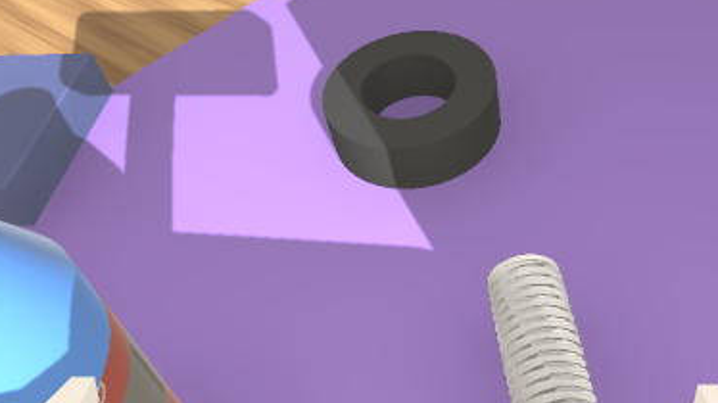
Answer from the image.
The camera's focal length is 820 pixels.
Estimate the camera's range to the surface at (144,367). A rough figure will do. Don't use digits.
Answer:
seventeen centimetres
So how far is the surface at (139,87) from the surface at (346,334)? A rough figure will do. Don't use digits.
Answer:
fifteen centimetres
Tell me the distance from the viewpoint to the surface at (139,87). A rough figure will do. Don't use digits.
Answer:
thirty-three centimetres
